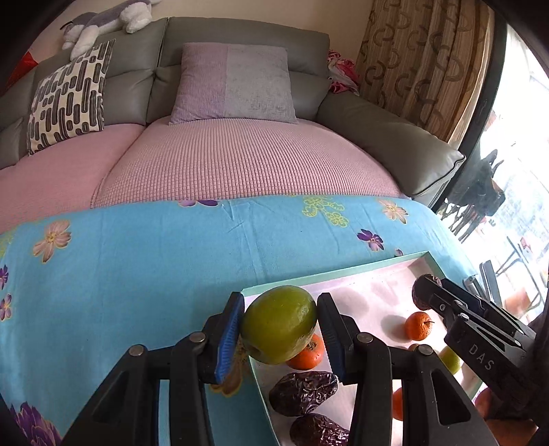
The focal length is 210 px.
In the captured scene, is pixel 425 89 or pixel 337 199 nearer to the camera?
pixel 337 199

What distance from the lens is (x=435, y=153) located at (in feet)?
1.506

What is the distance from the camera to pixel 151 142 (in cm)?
40.0

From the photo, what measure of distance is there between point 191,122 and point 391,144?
602 millimetres

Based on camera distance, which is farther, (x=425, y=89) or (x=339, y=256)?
(x=425, y=89)

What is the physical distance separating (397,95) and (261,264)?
110.4 cm

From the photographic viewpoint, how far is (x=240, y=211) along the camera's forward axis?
287mm

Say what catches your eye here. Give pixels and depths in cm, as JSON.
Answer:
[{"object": "green fruit", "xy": [279, 324], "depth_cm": 10.0}]

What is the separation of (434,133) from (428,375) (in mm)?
909

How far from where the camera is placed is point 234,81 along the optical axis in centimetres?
49.5

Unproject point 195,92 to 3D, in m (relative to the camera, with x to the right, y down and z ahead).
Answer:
(-0.245, -0.445, 0.473)

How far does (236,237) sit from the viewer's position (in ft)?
0.832

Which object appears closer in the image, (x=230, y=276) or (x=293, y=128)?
(x=230, y=276)

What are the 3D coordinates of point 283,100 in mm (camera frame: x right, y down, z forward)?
(16, -455, 569)

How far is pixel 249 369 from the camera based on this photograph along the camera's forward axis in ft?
0.518

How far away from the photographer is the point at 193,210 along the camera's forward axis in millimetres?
271

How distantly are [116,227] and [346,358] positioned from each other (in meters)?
0.287

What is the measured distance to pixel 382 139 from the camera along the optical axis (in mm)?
559
